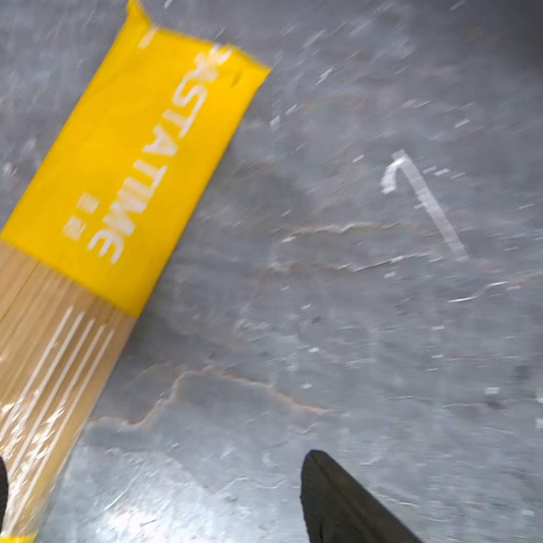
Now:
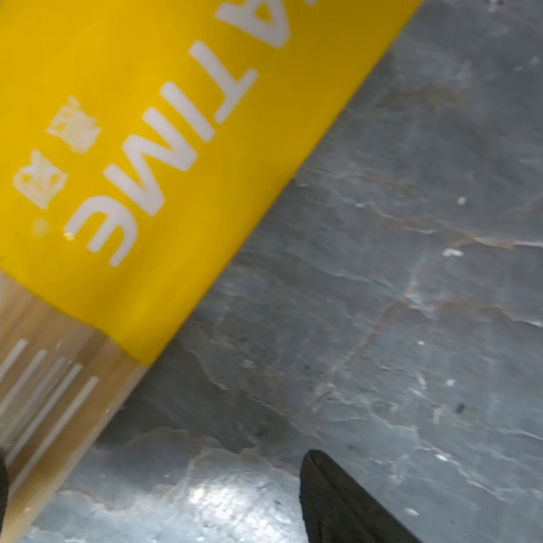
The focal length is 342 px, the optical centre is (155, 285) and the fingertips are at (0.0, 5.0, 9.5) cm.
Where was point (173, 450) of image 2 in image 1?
[163, 377]
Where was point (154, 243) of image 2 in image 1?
[132, 249]
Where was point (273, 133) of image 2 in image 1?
[180, 193]
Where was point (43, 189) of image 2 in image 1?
[76, 231]
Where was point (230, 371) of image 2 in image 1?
[187, 323]
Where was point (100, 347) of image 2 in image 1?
[112, 311]
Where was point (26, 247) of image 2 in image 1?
[69, 260]
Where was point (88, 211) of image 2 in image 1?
[97, 238]
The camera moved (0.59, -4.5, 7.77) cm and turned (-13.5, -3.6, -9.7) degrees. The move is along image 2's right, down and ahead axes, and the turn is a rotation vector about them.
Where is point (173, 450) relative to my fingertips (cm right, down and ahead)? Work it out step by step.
In image 1: (163, 377)
Lens distortion: small
Without the rotation = (163, 377) rotated by (13.5, 3.6, 9.7) degrees = (175, 297)
Parallax in y = 297 - 450 = -153 px
Pixels from centre = 297 - 285 = 12 px
Depth = (focal length × move down - pixels from centre × move ahead) / parallax = (342 × (-4.5) - 12 × 7.77) / (-153) = (-1539 - 93.24) / (-153) = -1632.24 / (-153) = 10.7 cm
Right of the camera ≈ 0.6 cm
Down from the camera ≈ 4.8 cm
From the fingertips = (right, down, depth) - fingertips = (0.6, 4.8, 10.7) - (0.0, 5.0, 9.5) = (0.6, -0.2, 1.2) cm
Between the fingers? maybe
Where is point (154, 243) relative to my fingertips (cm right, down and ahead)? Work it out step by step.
In image 1: (132, 249)
Lens distortion: small
Without the rotation = (132, 249) rotated by (13.5, 3.6, 9.7) degrees = (167, 163)
Parallax in y = 163 - 243 = -80 px
Pixels from centre = 163 - 285 = -122 px
Depth = (focal length × move down - pixels from centre × move ahead) / parallax = (342 × (-4.5) - (-122) × 7.77) / (-80) = (-1539 - (-947.94)) / (-80) = -591.06 / (-80) = 7.4 cm
Right of the camera = (x - centre x) × depth / focal length = (154 - 155) × 7.4 / 342 = 0.0 cm
Down from the camera = (y - centre y) × depth / focal length = (243 - 285) × 7.4 / 342 = -0.9 cm
From the fingertips = (right, down, depth) - fingertips = (0.0, -0.9, 7.4) - (0.0, 5.0, 9.5) = (0.0, -5.9, -2.1) cm
Between the fingers? no
